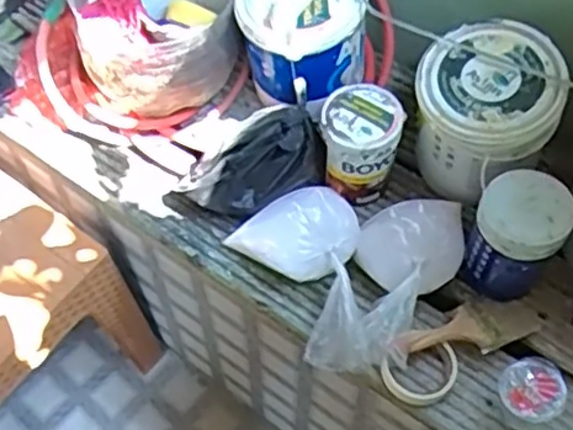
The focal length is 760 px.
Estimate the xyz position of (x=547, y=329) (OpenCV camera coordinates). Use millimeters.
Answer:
(346, 153, 1029)

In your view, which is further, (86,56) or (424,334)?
(86,56)

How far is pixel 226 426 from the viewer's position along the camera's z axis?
152.2cm

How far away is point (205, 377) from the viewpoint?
162.1cm

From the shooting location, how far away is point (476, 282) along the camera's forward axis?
1.040m

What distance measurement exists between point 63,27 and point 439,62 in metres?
0.609

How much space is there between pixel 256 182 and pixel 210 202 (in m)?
0.075

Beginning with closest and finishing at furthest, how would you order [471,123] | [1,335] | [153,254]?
[471,123], [1,335], [153,254]

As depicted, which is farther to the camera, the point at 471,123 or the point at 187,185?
the point at 187,185

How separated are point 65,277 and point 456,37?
67.2 cm

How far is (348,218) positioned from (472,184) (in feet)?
0.566

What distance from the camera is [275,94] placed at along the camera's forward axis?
119.3cm

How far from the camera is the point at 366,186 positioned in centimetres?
109.9

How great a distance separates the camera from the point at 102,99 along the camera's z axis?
1.182 m

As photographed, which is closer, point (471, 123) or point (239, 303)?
point (471, 123)

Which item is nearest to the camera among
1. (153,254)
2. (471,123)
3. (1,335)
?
(471,123)

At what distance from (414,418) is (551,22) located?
574 millimetres

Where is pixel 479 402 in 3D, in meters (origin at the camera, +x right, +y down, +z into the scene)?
(0.250, 0.244, 0.995)

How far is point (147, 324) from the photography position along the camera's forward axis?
1564 mm

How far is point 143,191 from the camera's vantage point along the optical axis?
1161 mm

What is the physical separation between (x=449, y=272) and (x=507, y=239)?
4.99 inches

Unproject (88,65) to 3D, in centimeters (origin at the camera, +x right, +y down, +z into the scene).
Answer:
(-29.6, -22.2, 112.2)

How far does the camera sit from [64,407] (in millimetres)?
1520
